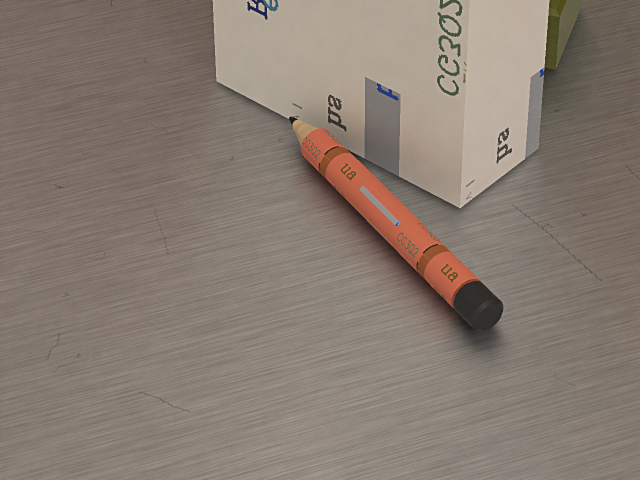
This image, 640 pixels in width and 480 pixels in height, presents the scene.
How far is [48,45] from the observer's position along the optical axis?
67.5cm

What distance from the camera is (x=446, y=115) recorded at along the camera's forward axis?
0.593m

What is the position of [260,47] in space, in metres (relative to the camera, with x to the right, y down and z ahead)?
(-0.018, -0.058, 0.635)

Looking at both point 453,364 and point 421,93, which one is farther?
point 421,93

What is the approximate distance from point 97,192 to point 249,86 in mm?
63

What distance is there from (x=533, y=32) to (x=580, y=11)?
0.095 metres

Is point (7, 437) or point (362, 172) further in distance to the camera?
point (362, 172)

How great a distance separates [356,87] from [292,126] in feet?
0.094

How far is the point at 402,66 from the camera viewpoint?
0.595m

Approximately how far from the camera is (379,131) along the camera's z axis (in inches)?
24.26

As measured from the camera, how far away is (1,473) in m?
0.530

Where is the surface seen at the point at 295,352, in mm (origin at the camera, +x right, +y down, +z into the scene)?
(-7, 30, 563)

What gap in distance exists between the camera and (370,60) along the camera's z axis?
1.979 ft

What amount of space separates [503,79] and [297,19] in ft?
0.211

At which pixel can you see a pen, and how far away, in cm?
[399, 227], 58.9 cm

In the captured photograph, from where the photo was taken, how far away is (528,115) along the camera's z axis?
617 millimetres

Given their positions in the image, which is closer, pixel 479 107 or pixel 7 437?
pixel 7 437

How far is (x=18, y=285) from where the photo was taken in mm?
585
